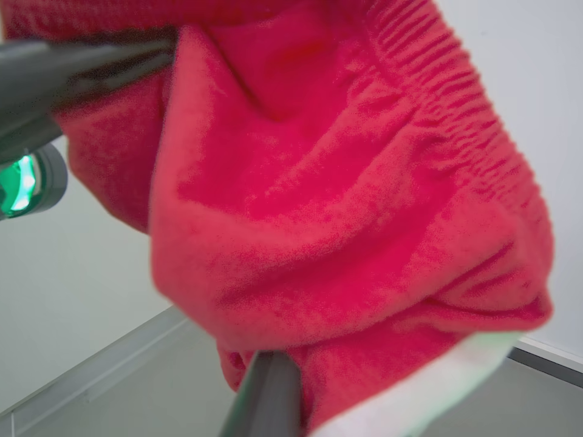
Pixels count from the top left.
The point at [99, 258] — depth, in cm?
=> 67.1 cm
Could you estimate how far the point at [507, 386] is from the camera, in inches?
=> 19.7 in
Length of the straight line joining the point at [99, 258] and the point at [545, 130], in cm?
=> 86.3 cm
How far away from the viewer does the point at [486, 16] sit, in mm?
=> 400 mm
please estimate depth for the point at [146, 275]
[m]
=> 0.736 m
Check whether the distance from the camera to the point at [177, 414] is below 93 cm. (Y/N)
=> Y
